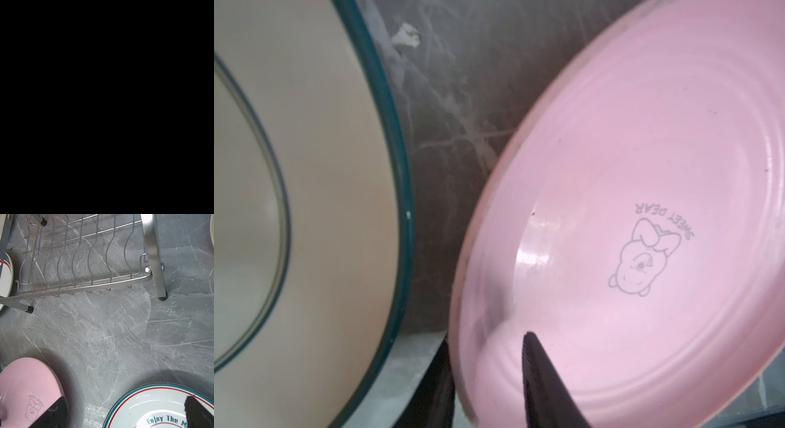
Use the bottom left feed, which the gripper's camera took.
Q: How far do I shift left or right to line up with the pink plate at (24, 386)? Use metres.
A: Roughly 0.217 metres to the left.
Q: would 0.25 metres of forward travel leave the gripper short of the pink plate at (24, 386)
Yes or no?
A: no
